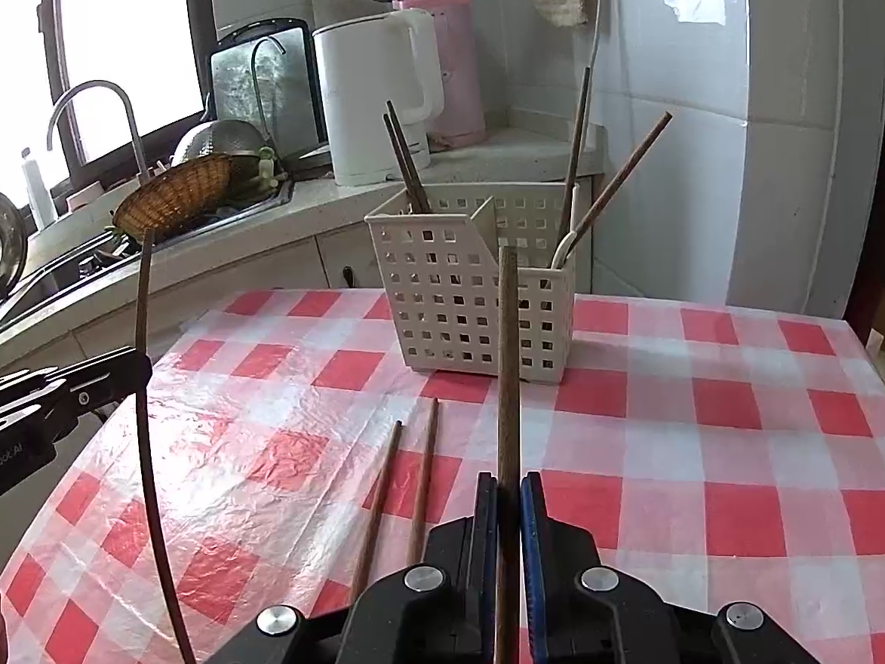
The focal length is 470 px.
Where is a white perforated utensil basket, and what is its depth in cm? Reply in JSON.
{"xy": [437, 259], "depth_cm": 33.0}
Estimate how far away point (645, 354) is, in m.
0.406
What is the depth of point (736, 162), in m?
0.430
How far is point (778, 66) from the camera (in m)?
0.357
